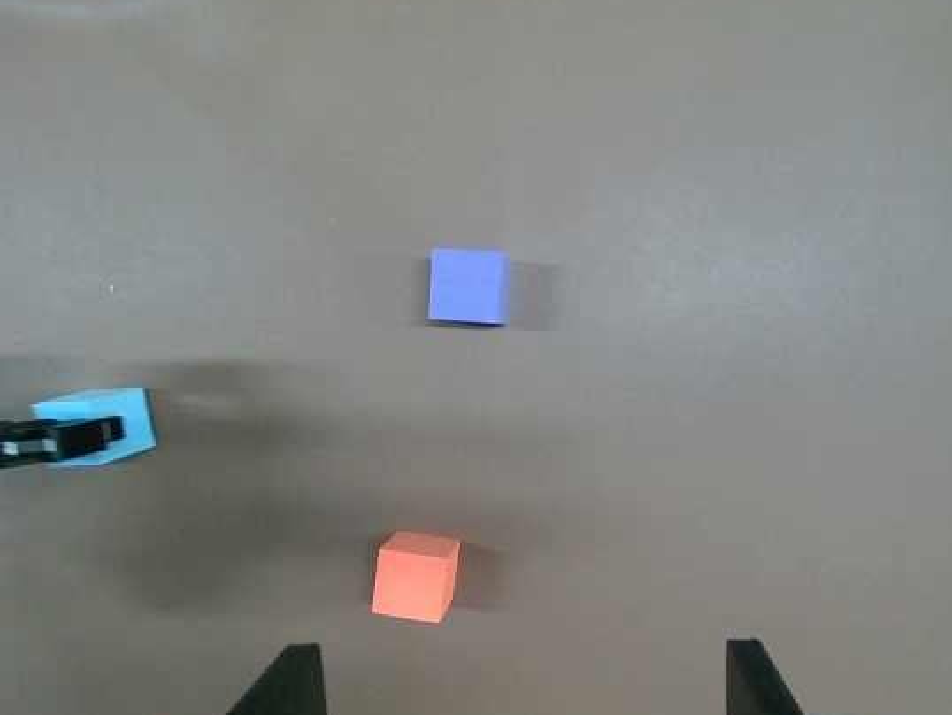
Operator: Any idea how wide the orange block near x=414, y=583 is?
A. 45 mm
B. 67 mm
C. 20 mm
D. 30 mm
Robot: B
